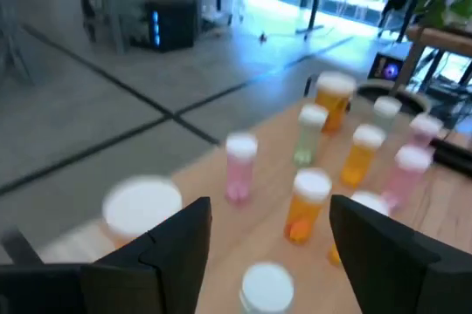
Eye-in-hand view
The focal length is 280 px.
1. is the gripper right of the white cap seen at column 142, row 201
Yes
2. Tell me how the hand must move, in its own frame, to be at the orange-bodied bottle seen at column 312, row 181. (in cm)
4 cm right, 3 cm down, 10 cm forward
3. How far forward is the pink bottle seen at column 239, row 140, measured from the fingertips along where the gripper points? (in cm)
Around 14 cm
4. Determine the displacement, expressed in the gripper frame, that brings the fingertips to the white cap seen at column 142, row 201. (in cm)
7 cm left, 3 cm down, 6 cm forward
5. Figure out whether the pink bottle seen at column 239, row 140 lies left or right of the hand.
Left
